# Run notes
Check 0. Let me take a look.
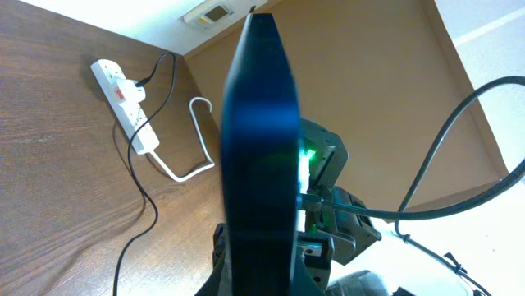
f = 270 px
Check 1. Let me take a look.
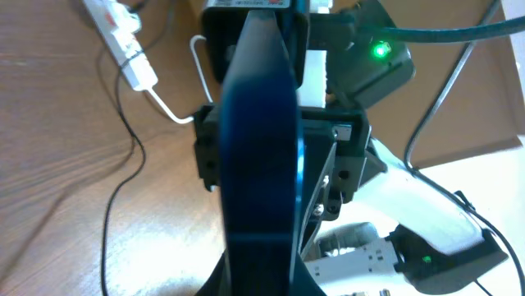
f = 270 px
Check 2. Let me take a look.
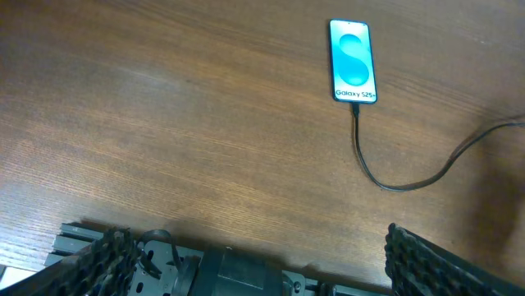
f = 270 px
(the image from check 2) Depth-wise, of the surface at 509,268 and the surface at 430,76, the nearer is the surface at 509,268.
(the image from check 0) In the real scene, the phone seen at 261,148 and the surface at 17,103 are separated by 49.1 cm, point to point.
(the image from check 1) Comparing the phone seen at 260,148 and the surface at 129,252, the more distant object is the surface at 129,252.
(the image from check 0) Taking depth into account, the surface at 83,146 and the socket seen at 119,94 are 12.7 cm apart.
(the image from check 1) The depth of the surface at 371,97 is 21.1 cm.
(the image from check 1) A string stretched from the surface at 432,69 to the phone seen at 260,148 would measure 85.6 cm.
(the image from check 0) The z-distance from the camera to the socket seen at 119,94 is 52.2 cm.
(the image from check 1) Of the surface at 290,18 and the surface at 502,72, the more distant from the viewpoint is the surface at 502,72.
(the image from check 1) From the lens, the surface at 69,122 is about 37.1 cm away.
